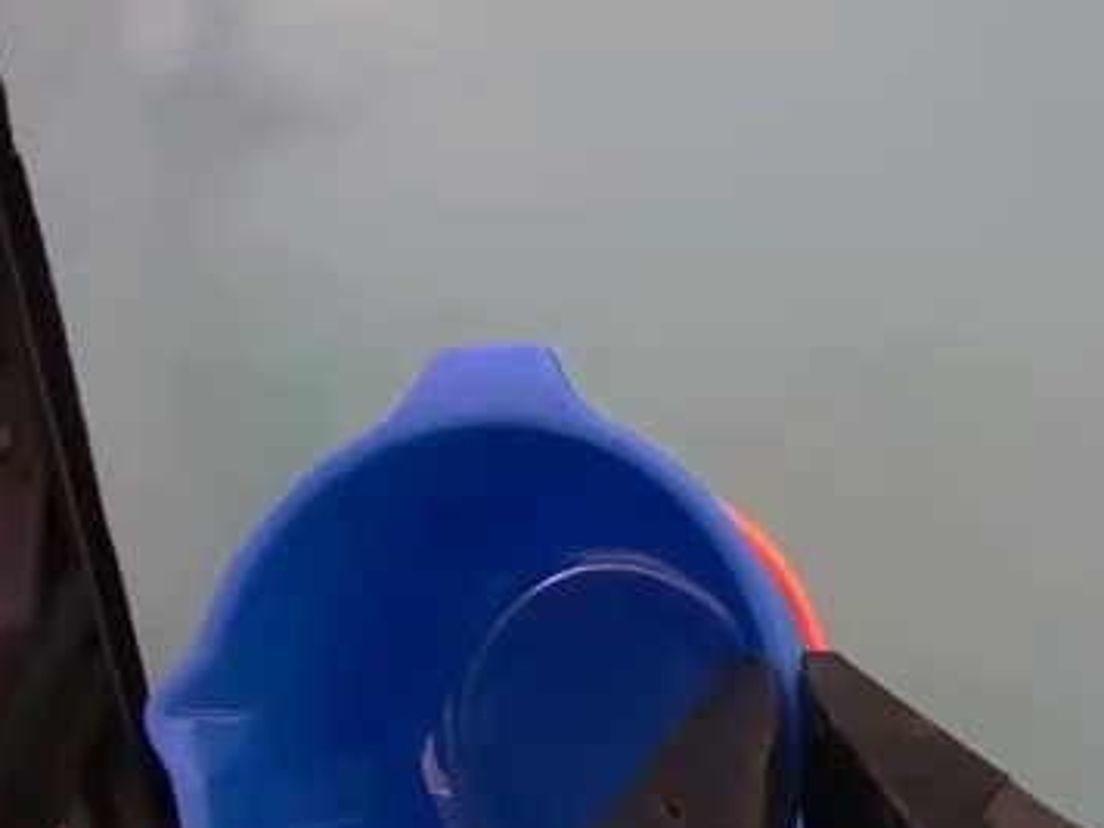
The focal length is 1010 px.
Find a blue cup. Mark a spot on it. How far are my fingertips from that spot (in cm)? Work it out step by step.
Where the fingertips would meet: at (787, 694), depth ≈ 11.0 cm
Blue cup: at (494, 590), depth ≈ 14.1 cm
Ahead = object depth - fingertip depth = 14.1 - 11.0 = 3.1 cm
Right of the fingertips ≈ -3.8 cm
Down from the fingertips ≈ -0.9 cm
Total distance = √(ahead² + right² + down²) = √(3.1² + (-3.8)² + (-0.9)²) = 5.0 cm
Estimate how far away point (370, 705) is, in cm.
13.5
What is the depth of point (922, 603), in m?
0.236
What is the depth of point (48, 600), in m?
0.219
